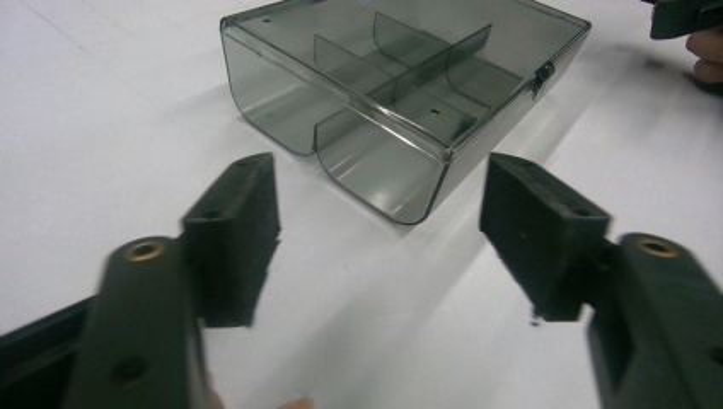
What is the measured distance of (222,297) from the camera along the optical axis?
78mm

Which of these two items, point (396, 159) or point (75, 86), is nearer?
point (396, 159)

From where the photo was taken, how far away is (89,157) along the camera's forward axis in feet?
0.543

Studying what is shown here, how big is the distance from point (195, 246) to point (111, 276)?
0.049 feet

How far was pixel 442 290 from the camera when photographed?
146mm

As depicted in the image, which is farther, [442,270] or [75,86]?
[75,86]

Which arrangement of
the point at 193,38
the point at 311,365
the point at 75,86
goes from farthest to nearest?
1. the point at 193,38
2. the point at 75,86
3. the point at 311,365

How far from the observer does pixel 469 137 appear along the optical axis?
13.6 cm

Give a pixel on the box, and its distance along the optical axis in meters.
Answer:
[401,94], 0.206 meters

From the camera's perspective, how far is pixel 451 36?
285 millimetres

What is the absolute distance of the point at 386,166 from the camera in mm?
149

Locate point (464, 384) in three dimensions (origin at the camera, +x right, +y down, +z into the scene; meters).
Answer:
(0.035, 0.060, 0.124)

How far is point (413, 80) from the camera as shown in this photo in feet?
0.690

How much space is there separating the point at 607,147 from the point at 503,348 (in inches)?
6.53

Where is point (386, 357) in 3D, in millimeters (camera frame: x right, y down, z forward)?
(8, 52, 126)

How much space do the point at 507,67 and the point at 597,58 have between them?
0.376 ft

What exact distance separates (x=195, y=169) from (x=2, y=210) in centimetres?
7.0

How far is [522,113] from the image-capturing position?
0.213 metres
